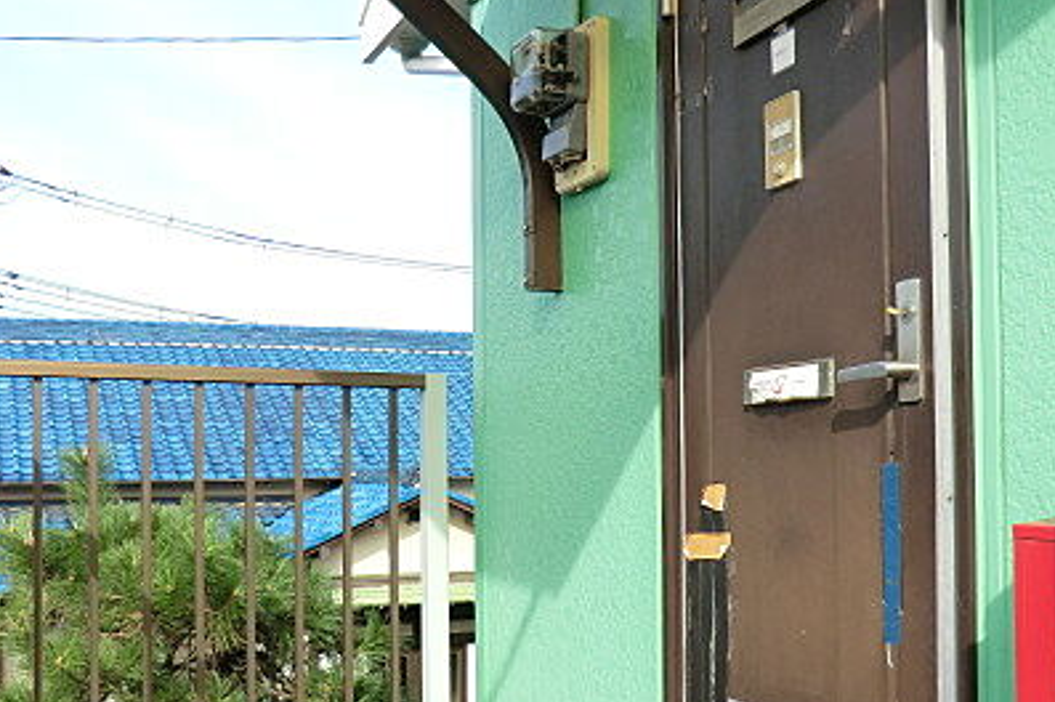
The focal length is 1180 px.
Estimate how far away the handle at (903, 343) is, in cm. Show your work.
Opposite edges: (904, 279), (904, 405)
Physical size ≈ 18.3 cm
Size in the image = 405 - 279 = 126 px
Depth = focal length × physical size / size in the image = 1180 × 18.3 / 126 = 171.4 cm
